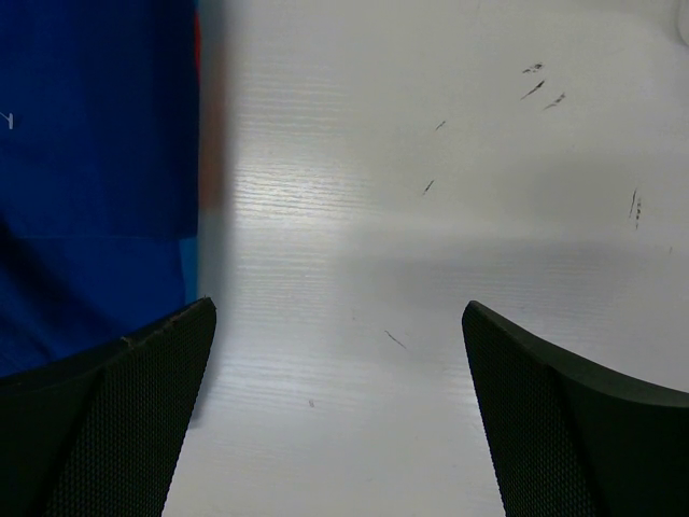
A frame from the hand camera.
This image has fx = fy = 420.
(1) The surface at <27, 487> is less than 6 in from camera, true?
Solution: Yes.
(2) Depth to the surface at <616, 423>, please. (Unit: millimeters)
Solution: 62 mm.
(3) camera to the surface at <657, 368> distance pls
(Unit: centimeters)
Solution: 25.2 cm.
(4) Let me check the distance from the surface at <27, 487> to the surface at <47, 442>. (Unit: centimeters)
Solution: 0.7 cm.
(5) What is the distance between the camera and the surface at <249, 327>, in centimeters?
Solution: 28.0 cm.
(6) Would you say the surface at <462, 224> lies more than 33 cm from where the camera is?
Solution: No.
